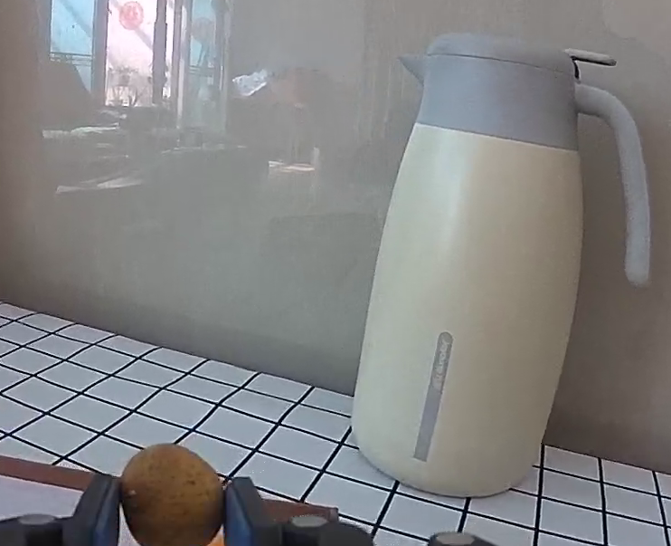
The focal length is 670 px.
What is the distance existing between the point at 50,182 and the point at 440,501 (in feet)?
1.56

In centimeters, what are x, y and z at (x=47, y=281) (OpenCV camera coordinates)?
(-29.3, 0.6, 64.6)

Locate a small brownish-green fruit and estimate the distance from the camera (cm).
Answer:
(172, 500), 12.8 cm

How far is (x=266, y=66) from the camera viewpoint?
1.772 ft

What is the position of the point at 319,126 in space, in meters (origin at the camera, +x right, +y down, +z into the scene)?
(-0.010, -0.118, 0.537)

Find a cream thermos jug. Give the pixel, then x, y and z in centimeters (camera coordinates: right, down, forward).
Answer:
(479, 281), at (8.2, 0.4, 37.8)

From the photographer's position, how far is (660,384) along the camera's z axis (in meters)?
0.49

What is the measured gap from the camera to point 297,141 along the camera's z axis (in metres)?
0.54

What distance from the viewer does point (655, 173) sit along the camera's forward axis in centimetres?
46.3

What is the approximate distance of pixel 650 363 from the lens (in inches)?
19.15

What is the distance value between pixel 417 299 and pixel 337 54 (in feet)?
0.76

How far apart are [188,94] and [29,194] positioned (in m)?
0.21

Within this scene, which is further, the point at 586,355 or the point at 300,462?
the point at 586,355

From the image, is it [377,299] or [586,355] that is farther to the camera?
[586,355]

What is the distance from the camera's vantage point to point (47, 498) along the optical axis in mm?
290

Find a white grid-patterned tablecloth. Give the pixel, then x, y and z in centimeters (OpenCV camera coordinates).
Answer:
[9,371], at (-25.4, 7.6, 48.1)

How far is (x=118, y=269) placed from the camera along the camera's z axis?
0.62 meters

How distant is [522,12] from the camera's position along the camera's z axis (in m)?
0.47

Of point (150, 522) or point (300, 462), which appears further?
point (300, 462)

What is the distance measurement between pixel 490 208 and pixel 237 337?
29.5cm
